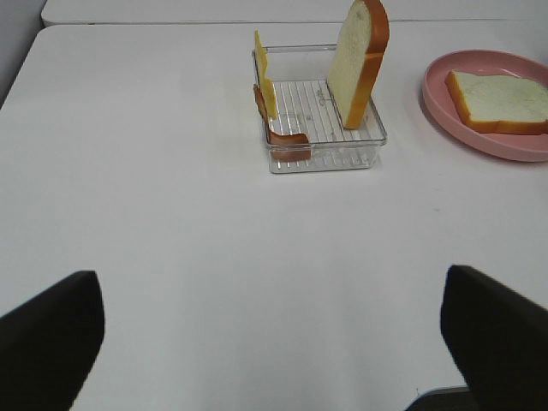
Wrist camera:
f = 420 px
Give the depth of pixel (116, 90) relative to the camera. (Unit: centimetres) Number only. 56.5
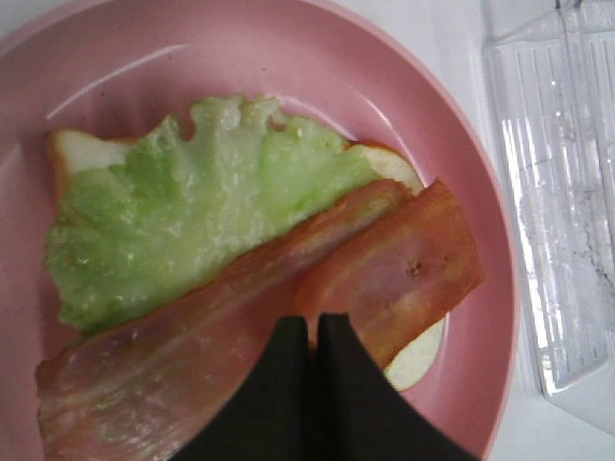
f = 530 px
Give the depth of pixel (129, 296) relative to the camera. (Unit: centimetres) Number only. 14.6
